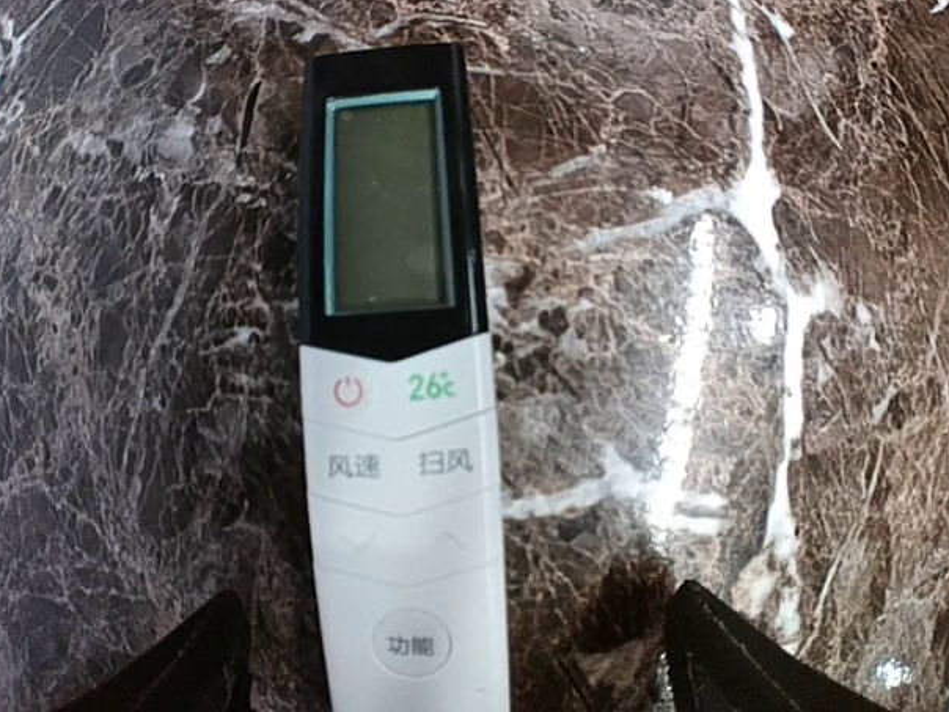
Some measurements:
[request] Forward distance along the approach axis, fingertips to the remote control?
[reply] 0.7 centimetres
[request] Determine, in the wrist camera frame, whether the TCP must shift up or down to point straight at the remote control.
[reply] Up
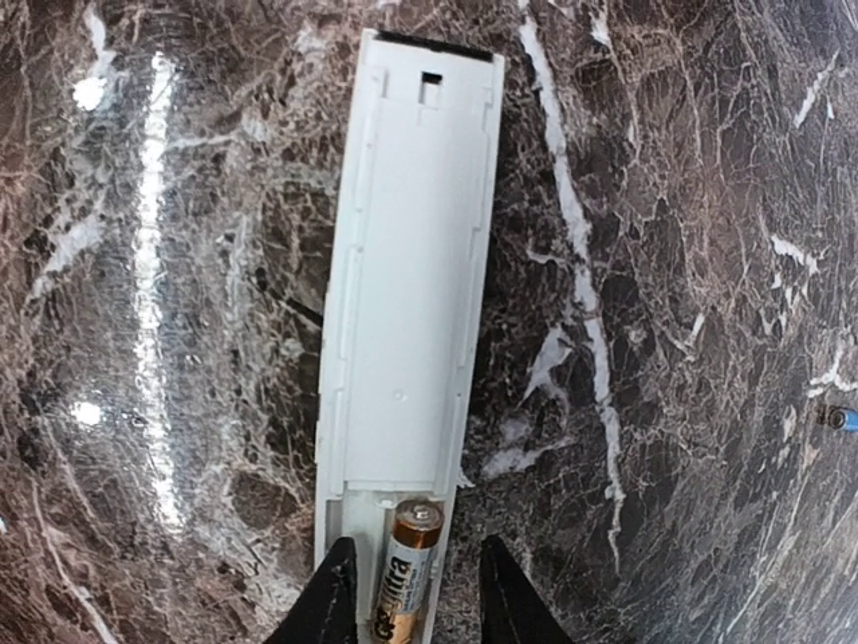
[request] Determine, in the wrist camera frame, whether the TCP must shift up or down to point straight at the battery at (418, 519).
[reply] Up
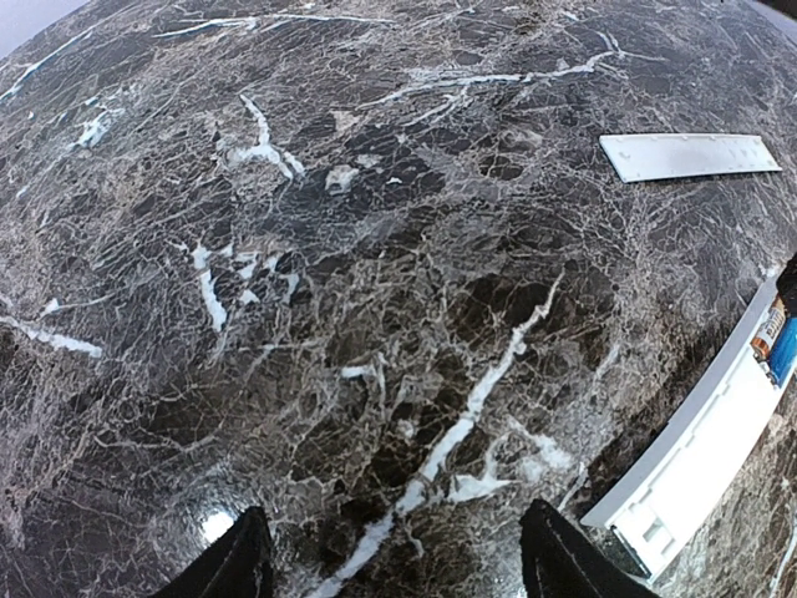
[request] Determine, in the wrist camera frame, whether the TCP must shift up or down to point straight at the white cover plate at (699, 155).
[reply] Up
